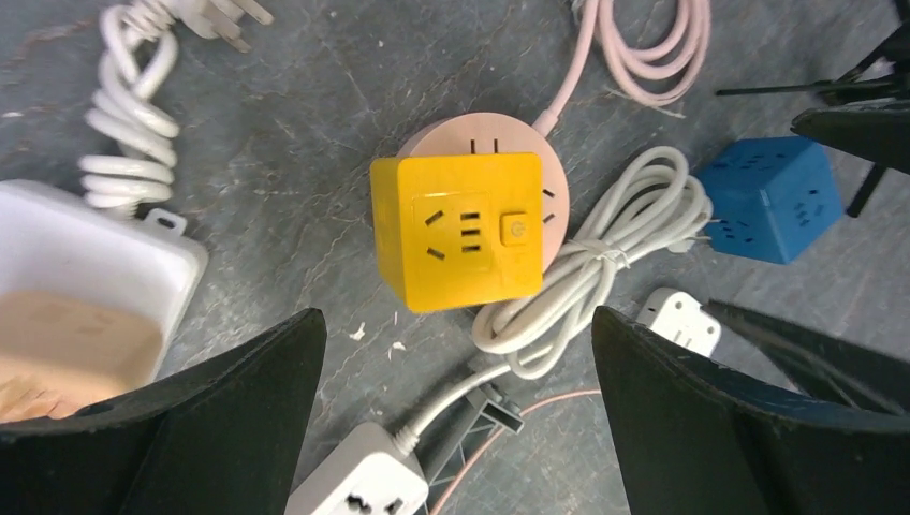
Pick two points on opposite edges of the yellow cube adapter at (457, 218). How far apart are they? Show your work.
Physical size ≈ 5.8 cm
Edge pixels: (455, 156), (461, 306)
Size in pixels = √((461 - 455)² + (306 - 156)²) = 150 px
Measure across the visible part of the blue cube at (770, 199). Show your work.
Physical size ≈ 8.4 cm
Edge pixels: (761, 139), (781, 263)
Size in pixels = √((781 - 761)² + (263 - 139)²) = 126 px
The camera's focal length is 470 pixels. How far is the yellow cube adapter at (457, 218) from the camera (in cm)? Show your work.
Distance from the camera = focal length × physical size / size in pixels = 470 × 5.8 / 150 = 18.2 cm
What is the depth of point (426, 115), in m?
0.25
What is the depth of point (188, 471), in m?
0.07
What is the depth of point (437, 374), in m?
0.28
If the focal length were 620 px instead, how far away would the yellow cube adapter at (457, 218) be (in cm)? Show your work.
Distance from the camera = focal length × physical size / size in pixels = 620 × 5.8 / 150 = 24.0 cm
